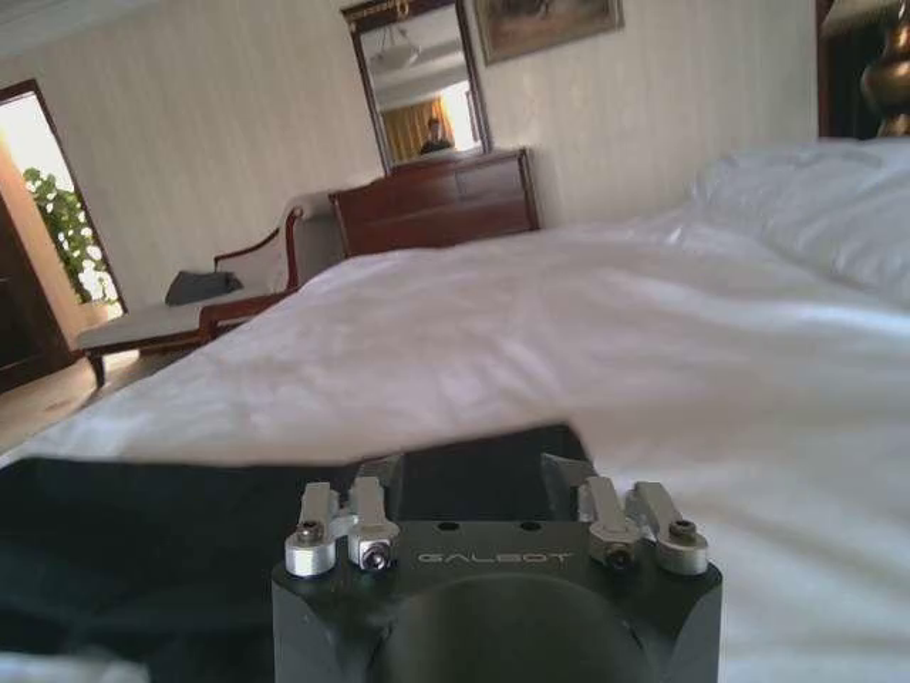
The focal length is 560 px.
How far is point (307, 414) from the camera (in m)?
0.631
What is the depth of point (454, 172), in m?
3.055
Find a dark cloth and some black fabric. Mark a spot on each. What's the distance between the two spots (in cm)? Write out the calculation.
Dark cloth: at (444, 143), depth ~ 342.7 cm
Black fabric: at (191, 288), depth ~ 372.9 cm
Gap in the image plane ~ 190.7 cm
Depth gap = 372.9 - 342.7 = 30.2 cm
Straight-line distance = sqrt(gap in the image plane**2 + depth gap**2) = sqrt(190.7**2 + 30.2**2) = 193.1 cm
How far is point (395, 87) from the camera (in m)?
3.374
